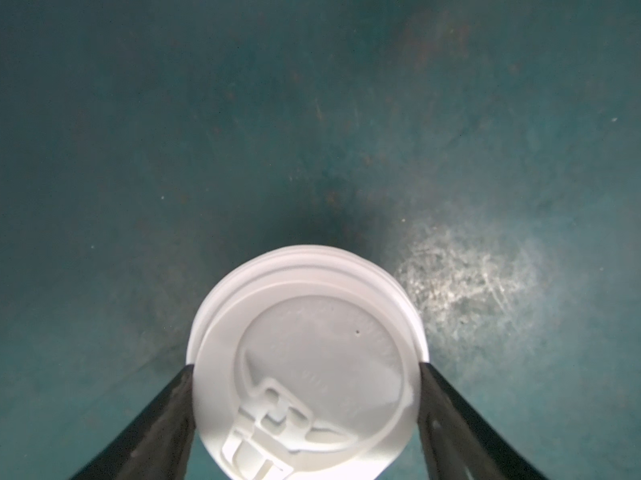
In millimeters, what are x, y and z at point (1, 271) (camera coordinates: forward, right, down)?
(104, -133, 12)

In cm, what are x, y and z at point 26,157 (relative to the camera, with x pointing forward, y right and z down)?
(9.4, -11.1, -2.9)

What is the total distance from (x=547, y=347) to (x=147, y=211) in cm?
15.6

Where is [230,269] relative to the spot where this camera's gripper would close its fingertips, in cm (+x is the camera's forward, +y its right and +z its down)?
(0.5, -2.9, -3.8)

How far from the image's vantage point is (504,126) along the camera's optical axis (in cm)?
8.9

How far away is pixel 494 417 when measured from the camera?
113 millimetres

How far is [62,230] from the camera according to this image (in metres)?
0.100

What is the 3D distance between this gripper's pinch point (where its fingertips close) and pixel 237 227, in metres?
0.058

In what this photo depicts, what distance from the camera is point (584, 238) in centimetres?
9.7

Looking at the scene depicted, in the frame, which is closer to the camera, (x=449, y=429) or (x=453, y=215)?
(x=449, y=429)

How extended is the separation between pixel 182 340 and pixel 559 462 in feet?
0.525

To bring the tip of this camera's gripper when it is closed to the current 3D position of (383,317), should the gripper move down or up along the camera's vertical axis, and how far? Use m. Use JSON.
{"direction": "up", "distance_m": 0.027}

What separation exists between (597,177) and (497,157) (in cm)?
3.2

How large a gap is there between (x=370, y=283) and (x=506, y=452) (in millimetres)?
46

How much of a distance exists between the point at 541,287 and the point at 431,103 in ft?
0.238

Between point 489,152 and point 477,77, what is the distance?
0.022m

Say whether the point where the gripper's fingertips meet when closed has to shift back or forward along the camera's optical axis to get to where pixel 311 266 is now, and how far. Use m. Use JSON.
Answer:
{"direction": "back", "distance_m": 0.019}

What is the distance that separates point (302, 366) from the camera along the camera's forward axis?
8.2 centimetres

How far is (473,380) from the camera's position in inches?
4.31

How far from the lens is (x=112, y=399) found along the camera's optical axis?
0.380 ft

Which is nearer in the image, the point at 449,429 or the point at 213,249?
the point at 449,429

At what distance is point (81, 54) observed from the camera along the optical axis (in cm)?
8.6

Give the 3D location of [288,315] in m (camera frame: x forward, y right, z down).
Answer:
(0.080, -0.010, 0.021)

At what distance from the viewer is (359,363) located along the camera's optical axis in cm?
8.2
